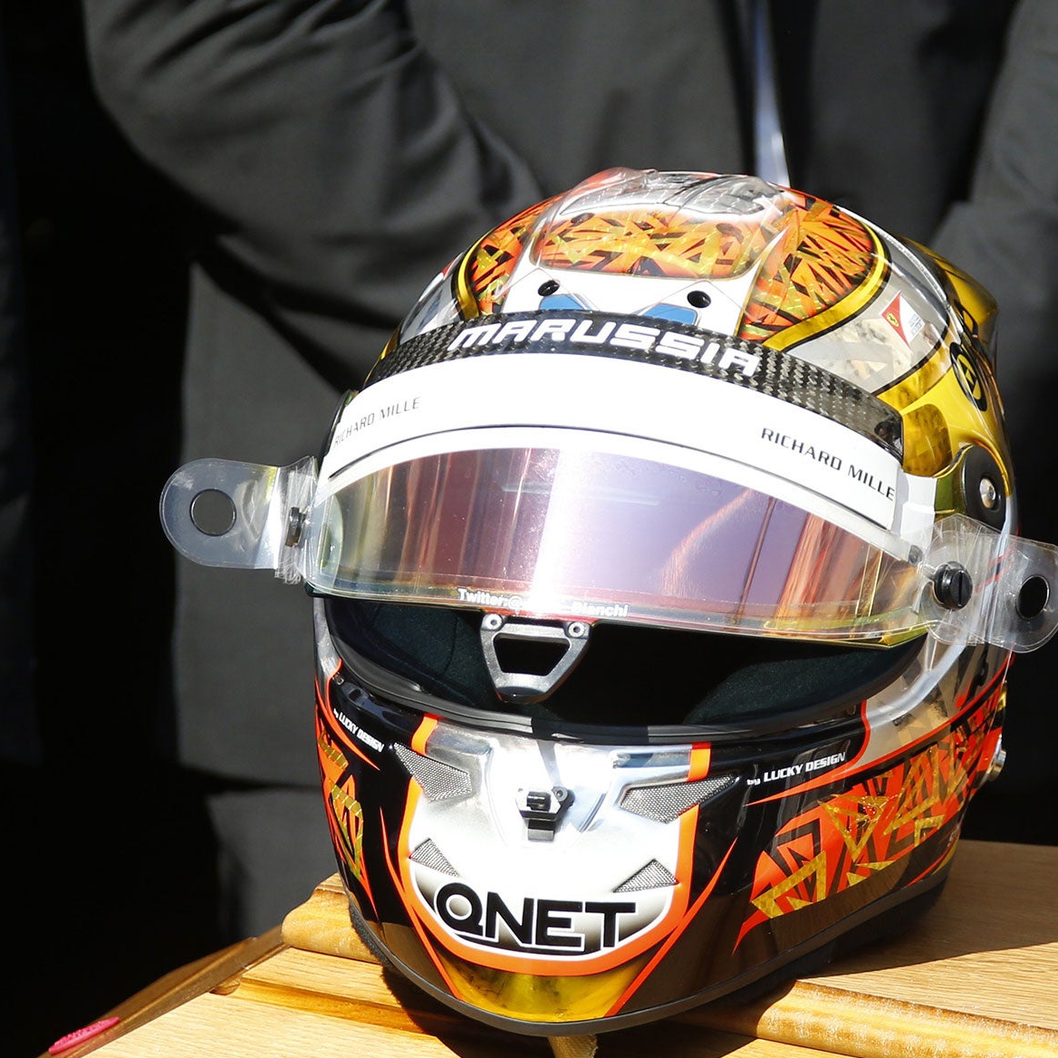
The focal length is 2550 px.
- the clear helmet visor at x=610, y=548 distance from the carbon fibre visor trim at x=655, y=351 (centimetres): 7.4
- distance camera to the racing helmet (centimetres): 88.7
- pixel x=592, y=543 / the racing helmet at x=651, y=600 distance (centimetres): 3.0
